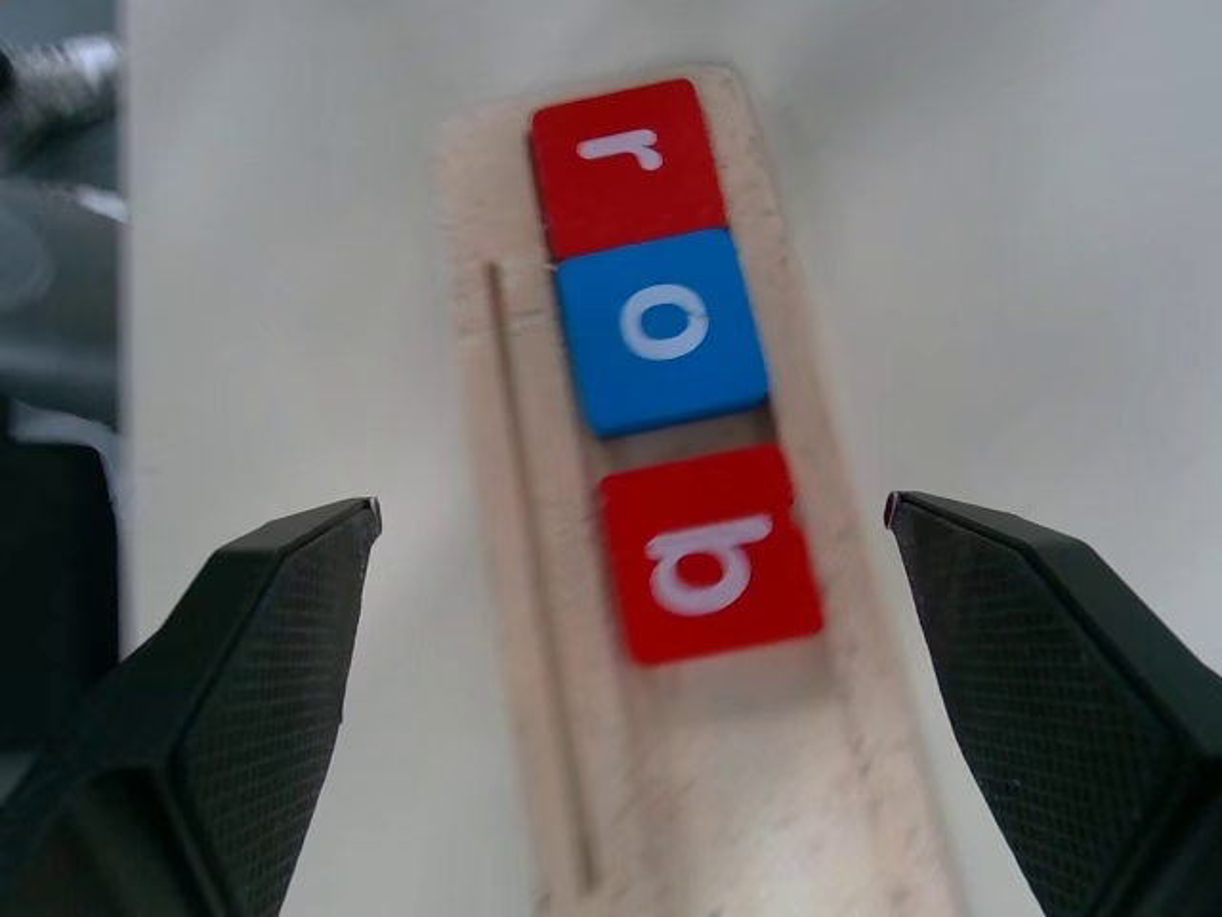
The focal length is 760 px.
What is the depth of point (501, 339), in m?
0.133
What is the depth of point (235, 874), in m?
0.063
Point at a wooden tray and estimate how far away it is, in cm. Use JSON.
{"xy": [739, 784], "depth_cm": 11.4}
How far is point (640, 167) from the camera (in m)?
0.132
